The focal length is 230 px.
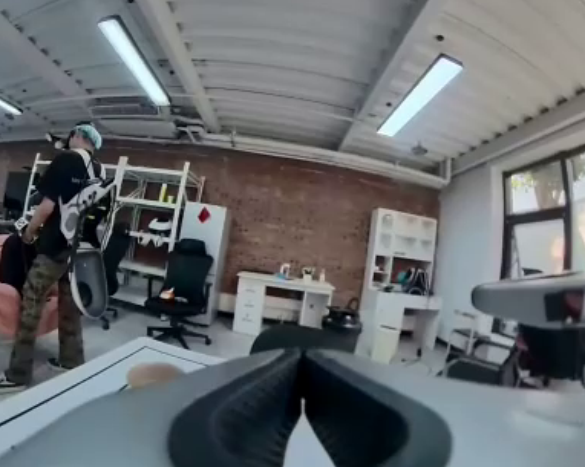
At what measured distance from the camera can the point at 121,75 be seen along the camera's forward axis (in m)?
2.156

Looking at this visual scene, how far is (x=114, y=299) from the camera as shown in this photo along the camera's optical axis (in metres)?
2.778

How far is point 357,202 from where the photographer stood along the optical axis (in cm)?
350.3

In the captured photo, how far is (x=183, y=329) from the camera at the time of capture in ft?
7.384

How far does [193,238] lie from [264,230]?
1043 millimetres

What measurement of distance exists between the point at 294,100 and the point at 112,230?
2.758 metres

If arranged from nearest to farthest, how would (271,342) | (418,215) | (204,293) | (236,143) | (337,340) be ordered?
(337,340) < (271,342) < (204,293) < (236,143) < (418,215)

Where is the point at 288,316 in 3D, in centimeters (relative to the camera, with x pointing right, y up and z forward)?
(-5.6, -118.1, 317.7)

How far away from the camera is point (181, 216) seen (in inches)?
112.25

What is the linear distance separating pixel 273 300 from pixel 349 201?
1889mm

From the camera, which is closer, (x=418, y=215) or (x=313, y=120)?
(x=313, y=120)

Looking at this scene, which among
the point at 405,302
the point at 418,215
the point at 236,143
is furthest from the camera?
the point at 418,215

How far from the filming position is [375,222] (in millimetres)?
3219

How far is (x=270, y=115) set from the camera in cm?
300.2

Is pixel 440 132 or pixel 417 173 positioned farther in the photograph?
pixel 417 173

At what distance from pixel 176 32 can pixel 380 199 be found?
11.107 feet

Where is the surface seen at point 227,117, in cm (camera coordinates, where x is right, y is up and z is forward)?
(-95.9, 171.5, 313.2)

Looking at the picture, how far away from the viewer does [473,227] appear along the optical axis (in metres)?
2.747

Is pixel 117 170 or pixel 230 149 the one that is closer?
pixel 117 170

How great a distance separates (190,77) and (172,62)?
1.026 feet

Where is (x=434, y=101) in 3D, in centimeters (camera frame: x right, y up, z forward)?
(153.9, 144.8, 208.6)

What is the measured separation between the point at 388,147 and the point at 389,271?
1907mm

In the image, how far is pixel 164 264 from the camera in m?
3.101
